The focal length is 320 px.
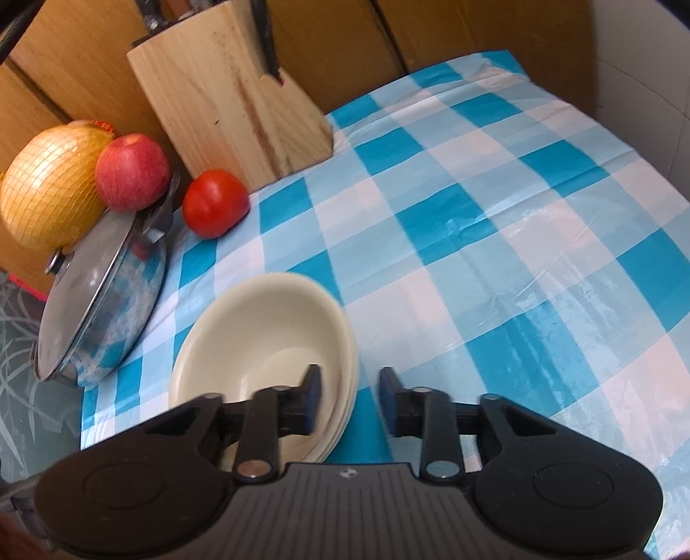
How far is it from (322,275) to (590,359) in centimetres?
18.1

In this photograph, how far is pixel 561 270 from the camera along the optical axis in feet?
0.514

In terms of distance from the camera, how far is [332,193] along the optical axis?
274mm

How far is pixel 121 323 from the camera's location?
25.2cm

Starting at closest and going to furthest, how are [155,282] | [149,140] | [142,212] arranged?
[149,140] < [142,212] < [155,282]

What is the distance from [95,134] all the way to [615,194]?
478 millimetres

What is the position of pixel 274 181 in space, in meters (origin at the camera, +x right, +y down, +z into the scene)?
(-0.080, -0.129, 0.326)

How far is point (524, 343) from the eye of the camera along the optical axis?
5.87 inches

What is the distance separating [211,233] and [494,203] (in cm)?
25.8

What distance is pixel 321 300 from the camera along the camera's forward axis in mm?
149

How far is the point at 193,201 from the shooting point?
10.90 inches

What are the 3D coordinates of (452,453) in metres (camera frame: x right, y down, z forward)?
(0.023, 0.033, 0.062)

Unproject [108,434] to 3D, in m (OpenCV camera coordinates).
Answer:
(-0.260, 0.147, 0.254)

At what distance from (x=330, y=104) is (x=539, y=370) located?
37.2cm

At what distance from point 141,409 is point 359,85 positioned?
437mm

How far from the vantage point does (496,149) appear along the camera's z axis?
0.730 ft

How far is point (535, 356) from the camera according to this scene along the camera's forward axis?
0.143 meters

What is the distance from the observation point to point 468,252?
0.621ft

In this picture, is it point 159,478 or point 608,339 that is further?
point 608,339

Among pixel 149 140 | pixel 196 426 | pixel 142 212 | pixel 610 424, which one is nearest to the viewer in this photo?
pixel 196 426

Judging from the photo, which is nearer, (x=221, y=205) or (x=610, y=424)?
(x=610, y=424)

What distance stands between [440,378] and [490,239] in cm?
9.3

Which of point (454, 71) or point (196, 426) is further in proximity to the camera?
point (454, 71)
